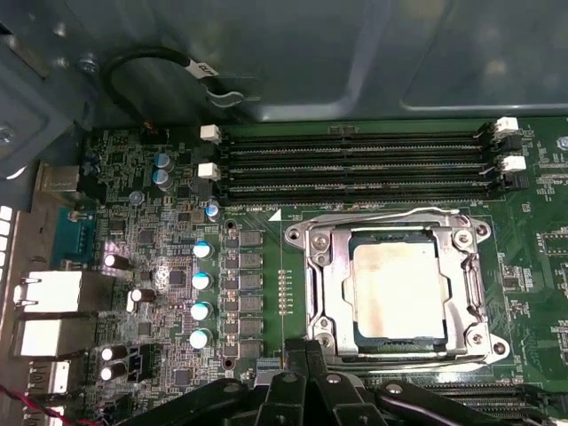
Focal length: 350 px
**Question:** In terms of distance from the camera, does point (563, 166) exceed point (122, 360)? Yes or no?
**Answer:** yes

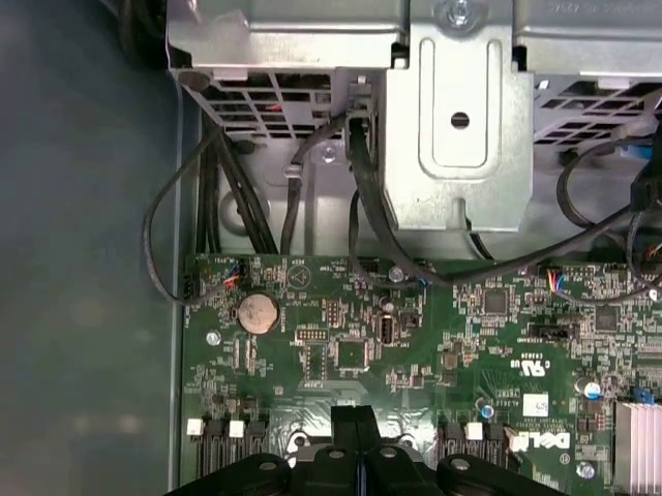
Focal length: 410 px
**Question:** In terms of distance from the camera, does point (594, 254) exceed point (444, 96)? Yes or no?
**Answer:** yes

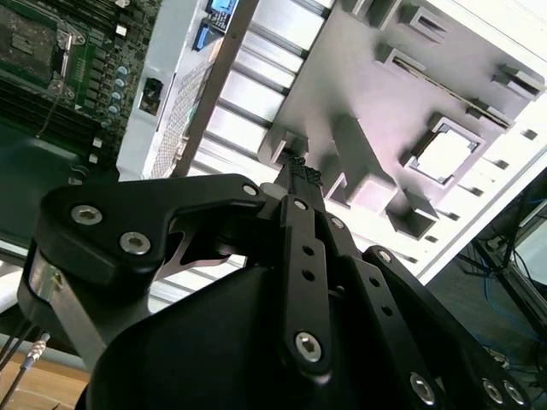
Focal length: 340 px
**Question:** In terms of distance from the camera, does point (411, 232) exceed point (305, 276)? Yes or no?
**Answer:** yes

